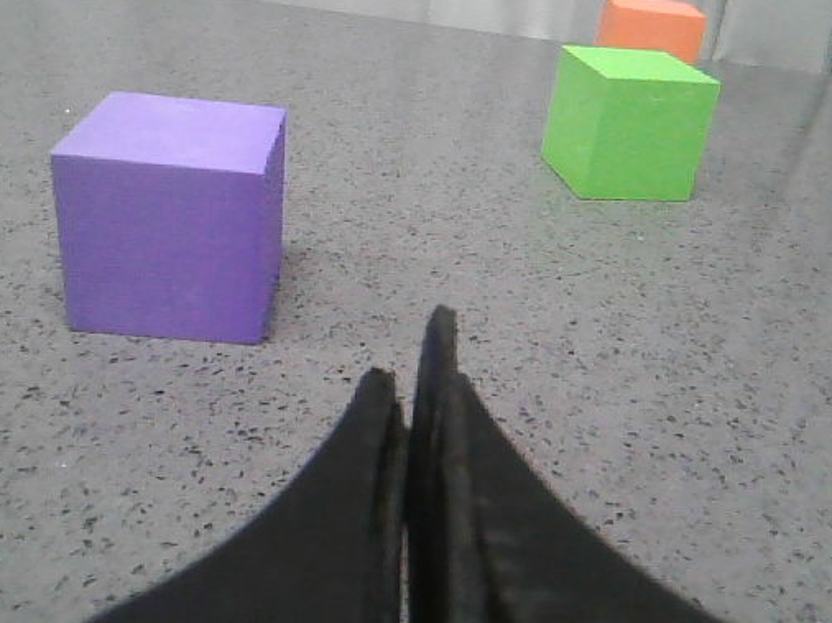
I'd like to know the width of the green cube at (632, 120). I need it in centimetres.
Answer:
8.1cm
Now determine: the table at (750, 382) or the smooth purple cube at (171, 214), which is farther from the camera?
Answer:
the table
What's the camera's distance to the green cube at (632, 120)? I need it in centimetres.
Answer:
38.7cm
